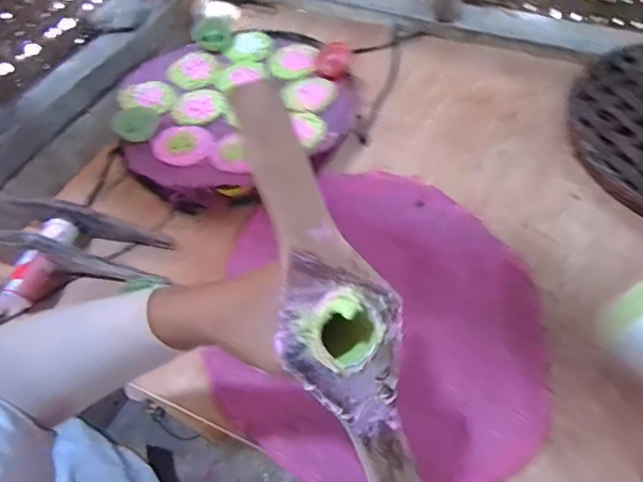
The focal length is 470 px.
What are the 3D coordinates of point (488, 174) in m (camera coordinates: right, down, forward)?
(0.245, -0.098, 0.675)

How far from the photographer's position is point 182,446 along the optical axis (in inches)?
54.66

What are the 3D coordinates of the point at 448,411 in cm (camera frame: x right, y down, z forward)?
(13.0, 17.4, 46.4)

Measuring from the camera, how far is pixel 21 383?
307 millimetres

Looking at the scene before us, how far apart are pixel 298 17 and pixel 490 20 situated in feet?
1.251

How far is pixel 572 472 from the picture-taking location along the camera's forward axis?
17.15 inches

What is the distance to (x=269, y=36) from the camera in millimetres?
846

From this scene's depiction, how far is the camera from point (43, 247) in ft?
1.933

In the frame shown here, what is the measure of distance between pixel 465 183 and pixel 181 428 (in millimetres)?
1216

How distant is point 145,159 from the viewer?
672 millimetres

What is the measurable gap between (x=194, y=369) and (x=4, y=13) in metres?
0.917

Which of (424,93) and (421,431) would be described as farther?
(424,93)

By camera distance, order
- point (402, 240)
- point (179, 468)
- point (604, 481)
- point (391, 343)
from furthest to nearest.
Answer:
point (179, 468) → point (402, 240) → point (604, 481) → point (391, 343)

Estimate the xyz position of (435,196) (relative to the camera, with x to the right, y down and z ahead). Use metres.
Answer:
(0.150, -0.058, 0.605)

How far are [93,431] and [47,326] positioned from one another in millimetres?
909

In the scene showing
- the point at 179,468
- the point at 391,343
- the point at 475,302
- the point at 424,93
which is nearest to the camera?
the point at 391,343

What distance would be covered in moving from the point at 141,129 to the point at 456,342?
0.539 metres

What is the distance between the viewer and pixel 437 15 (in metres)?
0.934

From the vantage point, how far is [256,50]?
833 mm

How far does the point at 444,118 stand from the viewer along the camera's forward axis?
2.403 ft

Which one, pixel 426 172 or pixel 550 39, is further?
pixel 550 39

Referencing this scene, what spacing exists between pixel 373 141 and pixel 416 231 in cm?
19.5
